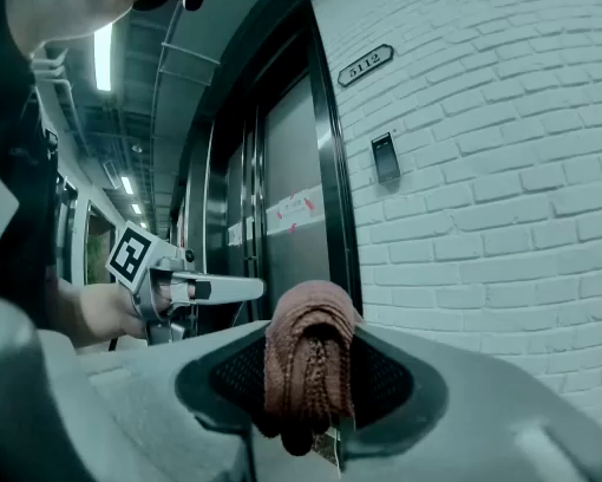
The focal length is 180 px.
quick q: the surface at column 348, row 230 under 30in from the cam?
Answer:
Yes.
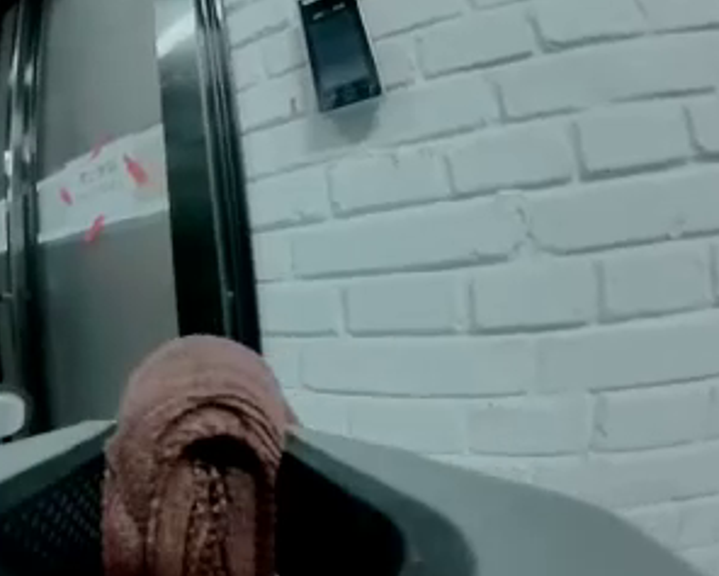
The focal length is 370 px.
quick q: the surface at column 239, row 288 under 7.5in from the cam?
Answer:
No.
